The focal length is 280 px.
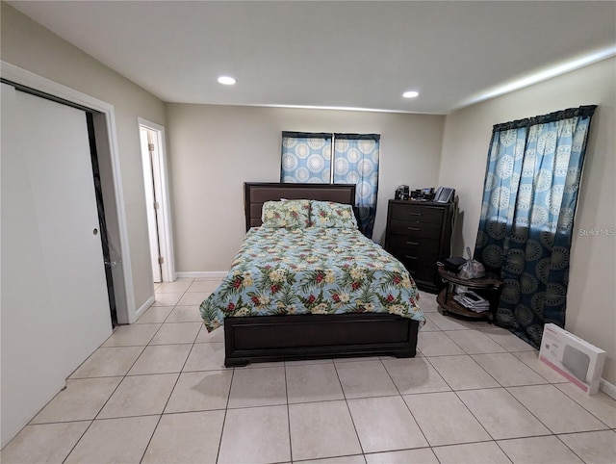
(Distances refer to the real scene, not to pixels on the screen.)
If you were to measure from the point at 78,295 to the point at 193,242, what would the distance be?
1.76 metres

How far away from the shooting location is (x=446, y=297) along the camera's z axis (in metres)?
3.08

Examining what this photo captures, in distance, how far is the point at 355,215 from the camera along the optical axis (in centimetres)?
385

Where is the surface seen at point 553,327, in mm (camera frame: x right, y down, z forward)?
(1884, 734, 2145)

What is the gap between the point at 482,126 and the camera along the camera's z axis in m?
3.12

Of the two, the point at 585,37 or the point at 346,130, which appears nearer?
the point at 585,37

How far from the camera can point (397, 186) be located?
3.93 metres

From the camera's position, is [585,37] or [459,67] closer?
[585,37]

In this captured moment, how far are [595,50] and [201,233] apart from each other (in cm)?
407

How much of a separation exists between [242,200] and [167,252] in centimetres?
119

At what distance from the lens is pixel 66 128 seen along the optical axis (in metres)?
1.99

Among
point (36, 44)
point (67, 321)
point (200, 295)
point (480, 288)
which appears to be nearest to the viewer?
point (36, 44)

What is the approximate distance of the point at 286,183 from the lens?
3703 millimetres

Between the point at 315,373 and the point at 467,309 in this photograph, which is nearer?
the point at 315,373

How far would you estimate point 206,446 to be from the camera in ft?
4.91

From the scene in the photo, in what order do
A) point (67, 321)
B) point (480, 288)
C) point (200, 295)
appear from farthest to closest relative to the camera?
point (200, 295) → point (480, 288) → point (67, 321)

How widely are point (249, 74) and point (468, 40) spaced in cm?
163

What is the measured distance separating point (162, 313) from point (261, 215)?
160cm

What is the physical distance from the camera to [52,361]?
5.82 ft

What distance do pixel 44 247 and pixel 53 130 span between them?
78 cm

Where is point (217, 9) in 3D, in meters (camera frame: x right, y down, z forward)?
(-0.47, -1.15, 1.45)

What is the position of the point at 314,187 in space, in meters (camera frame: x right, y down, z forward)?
(0.08, -0.59, 3.71)

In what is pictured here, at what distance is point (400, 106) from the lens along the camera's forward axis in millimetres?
3332
